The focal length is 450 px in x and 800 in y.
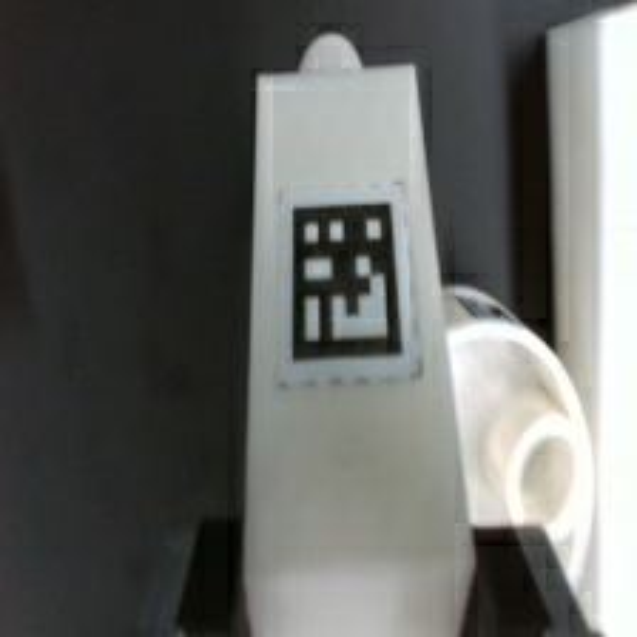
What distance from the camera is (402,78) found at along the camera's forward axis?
0.095 metres

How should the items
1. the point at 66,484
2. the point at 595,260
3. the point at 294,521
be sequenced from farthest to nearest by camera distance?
1. the point at 66,484
2. the point at 595,260
3. the point at 294,521

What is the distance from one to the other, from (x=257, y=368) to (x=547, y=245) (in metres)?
0.161

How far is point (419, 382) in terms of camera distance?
0.077 m

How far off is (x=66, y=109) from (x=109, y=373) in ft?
0.196

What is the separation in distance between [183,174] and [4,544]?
0.120 meters

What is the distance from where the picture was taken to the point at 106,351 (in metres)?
0.183

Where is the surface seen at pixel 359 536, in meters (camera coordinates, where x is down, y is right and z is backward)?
(0.020, 0.006, -0.070)

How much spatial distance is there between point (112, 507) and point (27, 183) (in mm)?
81

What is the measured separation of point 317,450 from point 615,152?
0.138 meters

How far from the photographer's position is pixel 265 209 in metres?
0.087

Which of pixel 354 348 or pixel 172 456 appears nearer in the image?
pixel 354 348

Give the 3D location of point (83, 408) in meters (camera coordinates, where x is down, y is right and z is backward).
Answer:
(0.022, -0.099, -0.186)

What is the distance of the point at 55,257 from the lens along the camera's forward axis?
0.175 meters

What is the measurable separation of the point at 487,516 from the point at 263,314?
0.157 metres

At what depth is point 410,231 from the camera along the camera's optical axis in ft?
0.278

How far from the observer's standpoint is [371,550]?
2.74 inches

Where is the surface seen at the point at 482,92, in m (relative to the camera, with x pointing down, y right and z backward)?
(-0.050, 0.064, -0.182)

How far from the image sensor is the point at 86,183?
0.565 feet

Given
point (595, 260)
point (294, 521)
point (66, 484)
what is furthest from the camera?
point (66, 484)

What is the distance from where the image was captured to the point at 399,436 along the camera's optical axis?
0.074 meters

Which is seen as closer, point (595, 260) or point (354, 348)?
point (354, 348)
